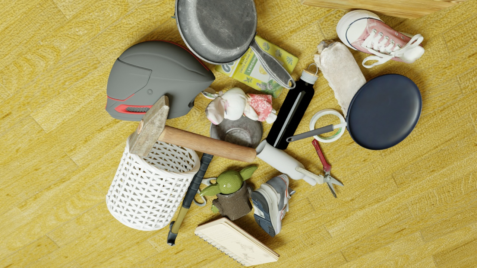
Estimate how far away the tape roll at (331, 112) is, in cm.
92.4
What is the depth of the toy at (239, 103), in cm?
83.6
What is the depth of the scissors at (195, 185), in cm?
99.2
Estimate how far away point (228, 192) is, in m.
0.928
